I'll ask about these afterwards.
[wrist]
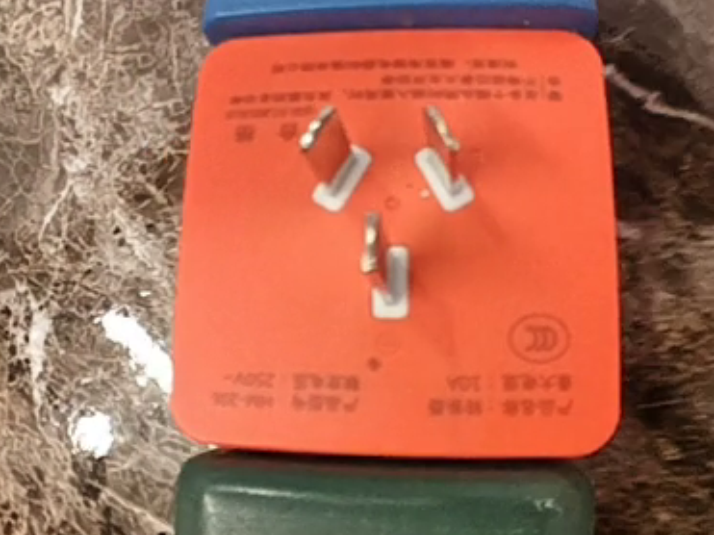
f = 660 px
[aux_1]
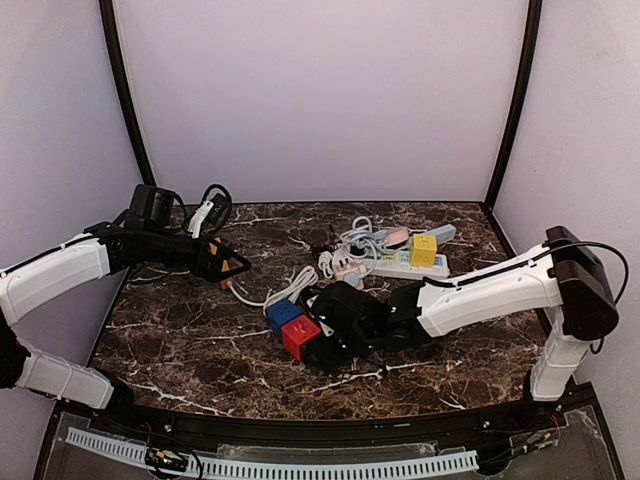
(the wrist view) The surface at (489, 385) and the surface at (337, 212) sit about 3.0 cm from each other.
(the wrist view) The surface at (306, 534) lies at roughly 7.8 cm from the camera.
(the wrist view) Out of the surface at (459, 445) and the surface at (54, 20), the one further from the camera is the surface at (54, 20).
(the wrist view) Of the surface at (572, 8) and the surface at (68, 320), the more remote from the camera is the surface at (68, 320).
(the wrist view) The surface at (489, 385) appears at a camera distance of 7.9 cm.
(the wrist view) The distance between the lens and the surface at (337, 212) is 8.6 cm.
